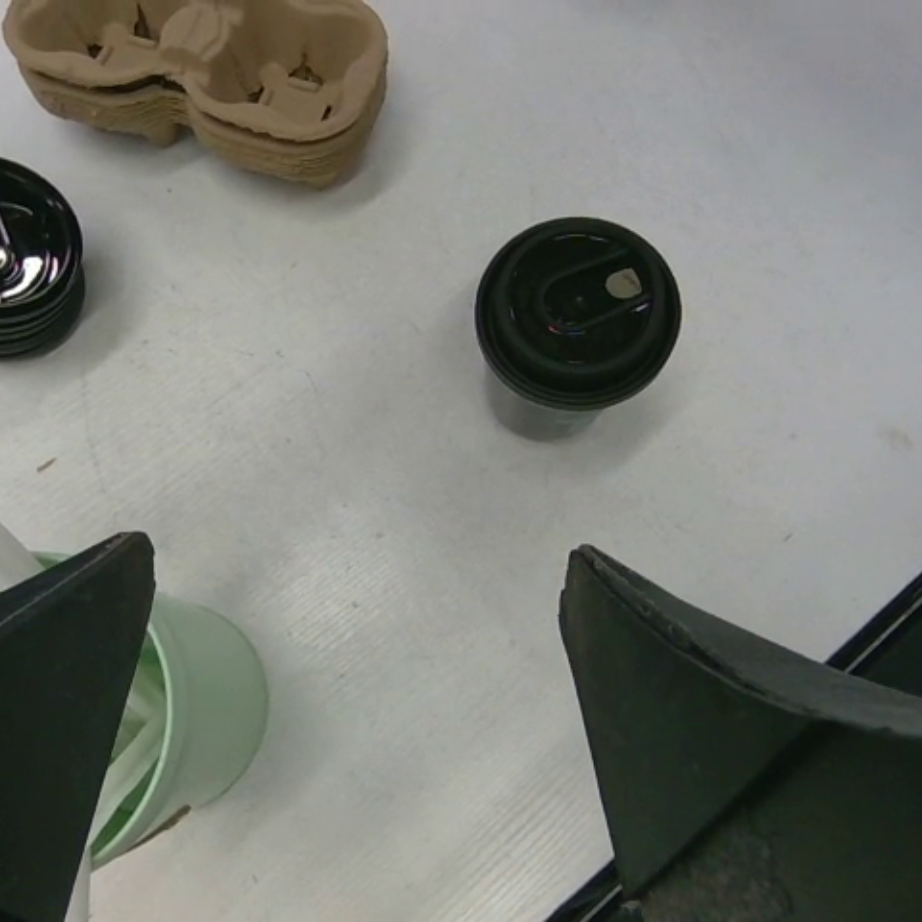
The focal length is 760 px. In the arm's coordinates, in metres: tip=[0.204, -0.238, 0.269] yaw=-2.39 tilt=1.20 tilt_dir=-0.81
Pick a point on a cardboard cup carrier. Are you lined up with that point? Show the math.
Cardboard cup carrier: at (202, 79)
Where the gripper would land if it went straight down: (386, 656)
Offset right in the image: about -0.104 m
Offset up in the image: about 0.303 m
Image right, in the arm's axes = (cos(yaw), sin(yaw)) = (cos(-2.39), sin(-2.39)) = (-0.731, -0.683)
Image up, in the arm's axes = (-sin(yaw), cos(yaw)) = (0.683, -0.731)
Move = offset right * image right + offset up * image up = -0.104 * (-0.731, -0.683) + 0.303 * (0.683, -0.731) = (0.283, -0.150) m
New position = tip + move = (0.204, -0.238) + (0.283, -0.150) = (0.487, -0.388) m
Distance to move = sqrt(0.283^2 + (-0.150)^2) = 0.320 m
Lined up (within 0.02 m)? 0.320 >= 0.02, so no
